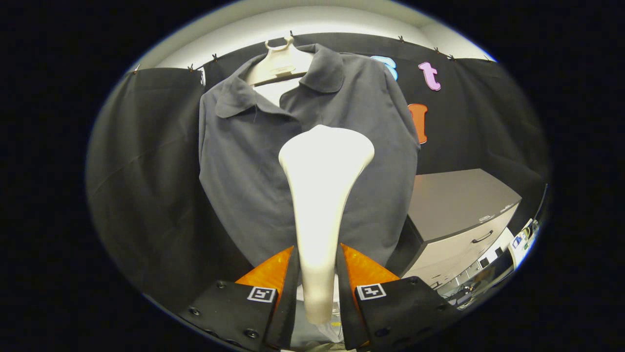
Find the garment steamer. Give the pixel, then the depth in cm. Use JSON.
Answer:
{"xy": [322, 196], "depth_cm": 12.9}

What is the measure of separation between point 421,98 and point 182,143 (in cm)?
162.5

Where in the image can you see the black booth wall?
(141, 166)

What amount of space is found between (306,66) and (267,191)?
30.1 cm

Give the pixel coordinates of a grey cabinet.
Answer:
[464, 210]

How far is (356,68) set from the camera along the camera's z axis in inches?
8.95

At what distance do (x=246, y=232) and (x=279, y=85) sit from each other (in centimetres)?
36.9

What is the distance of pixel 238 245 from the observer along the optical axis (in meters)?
0.34

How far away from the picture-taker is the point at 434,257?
289 mm

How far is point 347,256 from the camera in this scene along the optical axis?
0.12 m

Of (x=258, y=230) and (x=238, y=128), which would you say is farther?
(x=258, y=230)

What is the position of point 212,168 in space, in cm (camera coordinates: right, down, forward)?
(-22.0, -3.4, 28.5)

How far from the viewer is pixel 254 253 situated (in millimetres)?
359

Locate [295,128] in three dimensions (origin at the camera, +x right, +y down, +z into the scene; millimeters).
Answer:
(-39, -109, 267)

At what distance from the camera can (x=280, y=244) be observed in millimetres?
358

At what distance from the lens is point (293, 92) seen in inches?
9.45

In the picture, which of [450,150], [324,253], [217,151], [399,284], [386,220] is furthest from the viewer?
[450,150]

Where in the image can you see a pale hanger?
(281, 63)

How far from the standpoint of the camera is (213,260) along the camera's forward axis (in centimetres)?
70.5

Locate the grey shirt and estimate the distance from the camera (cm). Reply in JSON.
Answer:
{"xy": [273, 161], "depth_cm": 28.8}

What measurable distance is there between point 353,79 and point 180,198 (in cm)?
87.8

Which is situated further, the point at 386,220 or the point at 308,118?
the point at 386,220
